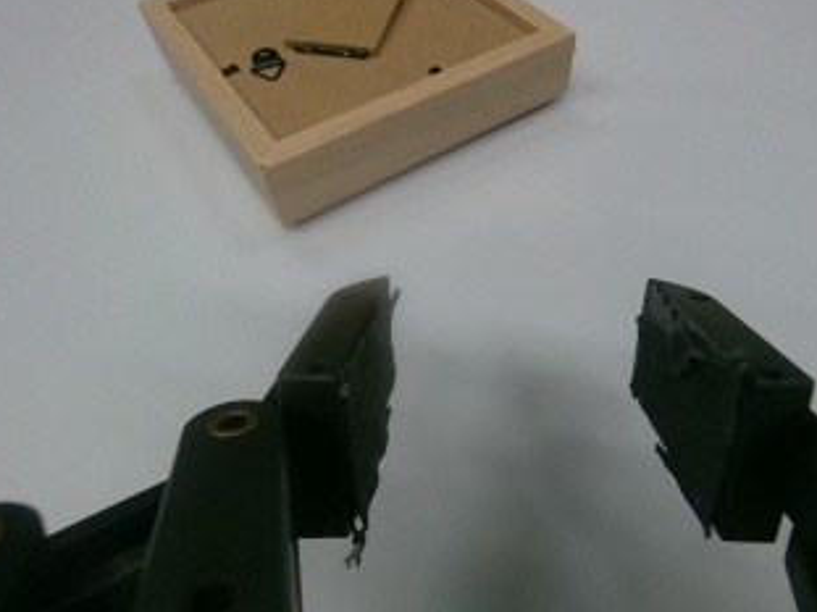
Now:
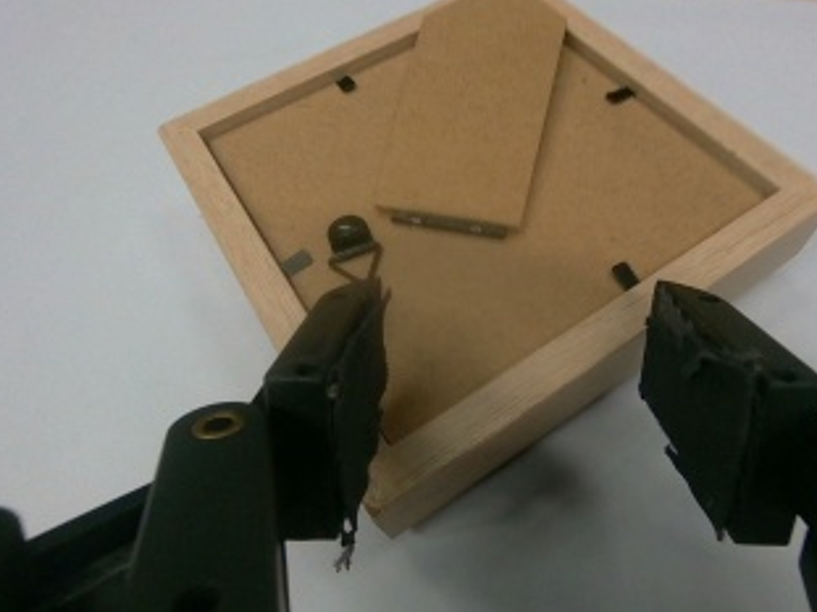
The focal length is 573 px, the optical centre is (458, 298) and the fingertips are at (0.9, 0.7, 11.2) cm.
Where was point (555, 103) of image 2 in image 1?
out of view
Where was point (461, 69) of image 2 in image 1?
out of view
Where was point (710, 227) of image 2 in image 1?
[492, 47]
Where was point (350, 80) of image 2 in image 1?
out of view
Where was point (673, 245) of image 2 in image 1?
[468, 57]
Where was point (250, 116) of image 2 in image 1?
out of view
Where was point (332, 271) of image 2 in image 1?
[252, 74]
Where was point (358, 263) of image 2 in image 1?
[270, 71]
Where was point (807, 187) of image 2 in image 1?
[556, 29]
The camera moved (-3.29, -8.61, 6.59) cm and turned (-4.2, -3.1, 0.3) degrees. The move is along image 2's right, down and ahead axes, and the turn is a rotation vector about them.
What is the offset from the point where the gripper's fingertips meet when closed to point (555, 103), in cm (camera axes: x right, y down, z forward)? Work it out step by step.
In image 1: out of view, so can't triangulate
Estimated depth ~ 15.2 cm
Right of the camera = (x - centre x) * depth / focal length = (555 - 458) * 15.2 / 573 = 2.6 cm
Down from the camera = (y - centre y) * depth / focal length = (103 - 298) * 15.2 / 573 = -5.2 cm
Offset = (right, down, depth) - fingertips = (2.6, -5.2, 15.2) - (0.9, 0.7, 11.2) = (1.7, -5.9, 4.0) cm
Between the fingers? no
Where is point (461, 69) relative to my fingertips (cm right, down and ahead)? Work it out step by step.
In image 1: out of view, so can't triangulate
Estimated depth ~ 15.4 cm
Right of the camera = (x - centre x) * depth / focal length = (461 - 458) * 15.4 / 573 = 0.1 cm
Down from the camera = (y - centre y) * depth / focal length = (69 - 298) * 15.4 / 573 = -6.2 cm
Offset = (right, down, depth) - fingertips = (0.1, -6.2, 15.4) - (0.9, 0.7, 11.2) = (-0.8, -6.9, 4.2) cm
Between the fingers? no
